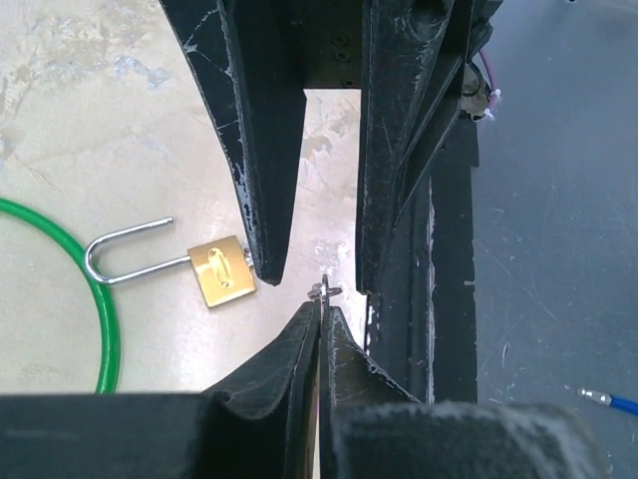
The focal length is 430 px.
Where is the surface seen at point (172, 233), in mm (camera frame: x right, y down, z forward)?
(-135, -6, 405)

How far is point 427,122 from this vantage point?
0.137 metres

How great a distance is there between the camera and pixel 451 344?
1.334 feet

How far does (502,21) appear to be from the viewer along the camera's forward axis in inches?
23.70

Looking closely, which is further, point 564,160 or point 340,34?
point 564,160

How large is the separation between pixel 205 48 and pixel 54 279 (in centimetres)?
33.5

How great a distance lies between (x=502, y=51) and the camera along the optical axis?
1.893ft

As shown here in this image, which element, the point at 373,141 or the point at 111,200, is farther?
the point at 111,200

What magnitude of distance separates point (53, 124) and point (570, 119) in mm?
610

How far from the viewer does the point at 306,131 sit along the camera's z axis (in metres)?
0.476

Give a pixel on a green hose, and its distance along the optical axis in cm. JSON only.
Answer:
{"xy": [106, 307], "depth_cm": 36.2}

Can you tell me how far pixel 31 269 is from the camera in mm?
371

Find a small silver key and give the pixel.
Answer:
(325, 291)

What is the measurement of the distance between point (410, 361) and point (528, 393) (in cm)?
12.4

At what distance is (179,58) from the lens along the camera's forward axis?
47.9cm

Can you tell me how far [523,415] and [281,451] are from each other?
1.59 inches

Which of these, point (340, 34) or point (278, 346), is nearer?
point (278, 346)

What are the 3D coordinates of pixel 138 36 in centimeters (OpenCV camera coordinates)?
(-19.7, -22.2, 47.9)

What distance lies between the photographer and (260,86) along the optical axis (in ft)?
0.398
